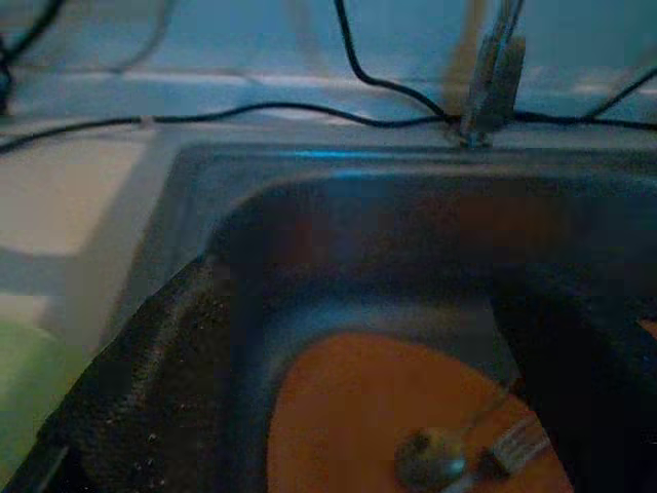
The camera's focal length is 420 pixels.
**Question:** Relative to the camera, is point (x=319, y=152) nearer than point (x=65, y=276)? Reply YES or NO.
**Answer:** NO

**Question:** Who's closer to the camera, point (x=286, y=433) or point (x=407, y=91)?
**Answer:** point (x=286, y=433)

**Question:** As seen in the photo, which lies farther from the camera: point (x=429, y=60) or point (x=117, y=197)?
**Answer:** point (x=429, y=60)

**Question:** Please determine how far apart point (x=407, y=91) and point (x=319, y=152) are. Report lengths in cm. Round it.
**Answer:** 11 centimeters

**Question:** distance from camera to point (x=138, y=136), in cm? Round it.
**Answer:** 34 centimeters

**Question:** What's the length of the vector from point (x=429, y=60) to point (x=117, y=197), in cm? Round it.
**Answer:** 28 centimeters

